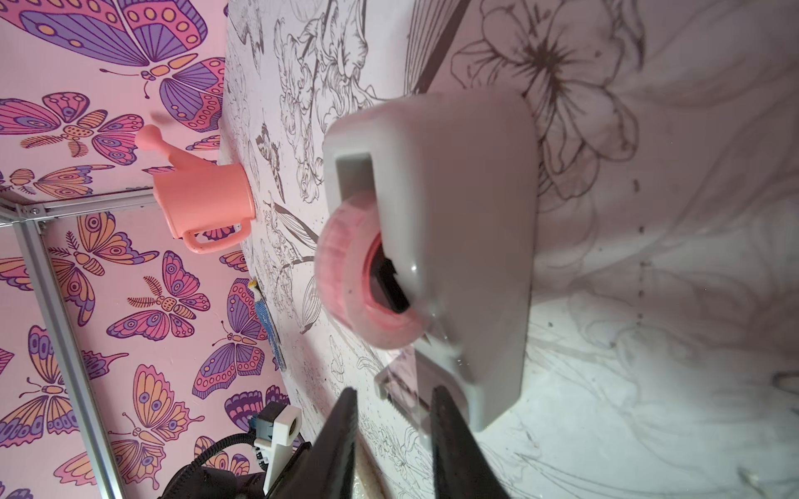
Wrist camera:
Query: is the pink roll at (345, 276) on the gripper's right side
Result: no
Query: What lateral offset do the fingertips have to make up to be aligned with the grey tape dispenser at (472, 216)?
Result: right by 0.8 inches
Query: Distance from the jaw tips to the grey tape dispenser at (472, 216) along the approach axis?
Result: 0.4 inches
Query: Determine the vertical component, in the gripper camera image, of the grey tape dispenser at (472, 216)'s offset from the gripper's pointing line.
Result: up by 2.4 inches
